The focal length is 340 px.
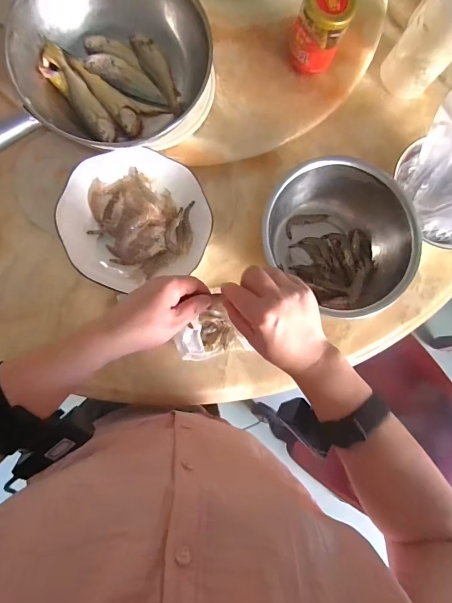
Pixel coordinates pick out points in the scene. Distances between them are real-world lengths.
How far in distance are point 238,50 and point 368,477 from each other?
591mm

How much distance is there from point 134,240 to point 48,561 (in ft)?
1.184

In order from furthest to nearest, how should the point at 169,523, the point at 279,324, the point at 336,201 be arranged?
the point at 336,201 → the point at 279,324 → the point at 169,523

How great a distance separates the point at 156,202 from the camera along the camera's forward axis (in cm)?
47.9

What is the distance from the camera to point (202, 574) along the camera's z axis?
19.6cm

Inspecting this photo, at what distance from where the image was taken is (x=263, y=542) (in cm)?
21.8

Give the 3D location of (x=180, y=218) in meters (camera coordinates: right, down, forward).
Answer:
(-0.064, -0.117, 0.482)

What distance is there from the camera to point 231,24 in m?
0.519

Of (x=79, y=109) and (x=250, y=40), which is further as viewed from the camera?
(x=250, y=40)

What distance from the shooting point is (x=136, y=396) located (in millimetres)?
482

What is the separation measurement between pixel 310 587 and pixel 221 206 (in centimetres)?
44.2

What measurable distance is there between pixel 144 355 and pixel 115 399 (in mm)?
75

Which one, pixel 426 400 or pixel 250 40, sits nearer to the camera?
pixel 250 40

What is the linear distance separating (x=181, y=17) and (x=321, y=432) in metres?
0.512

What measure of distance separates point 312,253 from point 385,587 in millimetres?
391

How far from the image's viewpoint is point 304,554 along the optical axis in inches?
8.56

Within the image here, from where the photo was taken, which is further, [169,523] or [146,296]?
[146,296]

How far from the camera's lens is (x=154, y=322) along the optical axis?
1.074 feet

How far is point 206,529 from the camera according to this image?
0.718 ft

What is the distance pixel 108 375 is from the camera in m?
0.464

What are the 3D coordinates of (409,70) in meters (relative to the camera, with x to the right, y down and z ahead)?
(0.280, -0.352, 0.524)

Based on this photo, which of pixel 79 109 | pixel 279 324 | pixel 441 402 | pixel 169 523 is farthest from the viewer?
pixel 441 402

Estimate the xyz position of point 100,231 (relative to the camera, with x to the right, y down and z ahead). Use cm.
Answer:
(-17.0, -9.4, 46.5)
